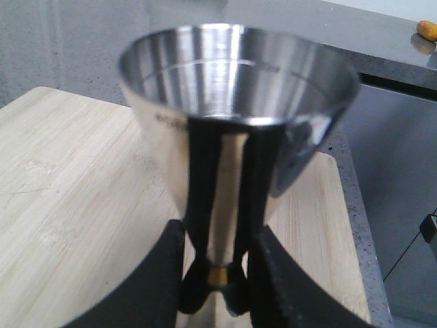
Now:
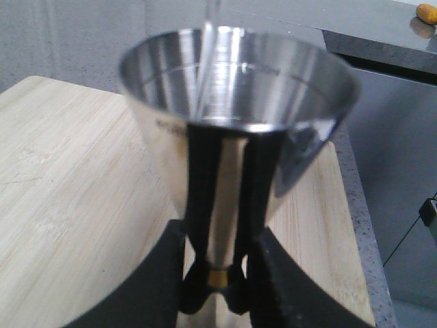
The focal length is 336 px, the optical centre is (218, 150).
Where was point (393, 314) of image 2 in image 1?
out of view
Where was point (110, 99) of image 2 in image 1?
[116, 111]
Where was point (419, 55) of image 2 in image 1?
[420, 71]
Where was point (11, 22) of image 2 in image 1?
[20, 32]
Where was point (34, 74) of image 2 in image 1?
[41, 85]
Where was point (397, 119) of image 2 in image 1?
[397, 133]
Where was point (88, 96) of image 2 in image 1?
[94, 108]
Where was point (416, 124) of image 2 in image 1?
[417, 139]
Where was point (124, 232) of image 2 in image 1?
[128, 244]
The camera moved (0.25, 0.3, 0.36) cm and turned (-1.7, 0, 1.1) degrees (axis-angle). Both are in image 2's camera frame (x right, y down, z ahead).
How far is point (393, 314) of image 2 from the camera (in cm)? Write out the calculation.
Same point in image 1: out of view, so can't triangulate
Depth ≈ 19.3 cm
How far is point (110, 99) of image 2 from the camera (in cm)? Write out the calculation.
Same point in image 1: (116, 111)
Lens distortion: small
With the camera's turn undone = (116, 111) rotated by (1.7, 0, -1.1) degrees = (115, 103)
Shift in x = 115 - 110 = 5 px, too small to triangulate
Depth ≈ 31.8 cm
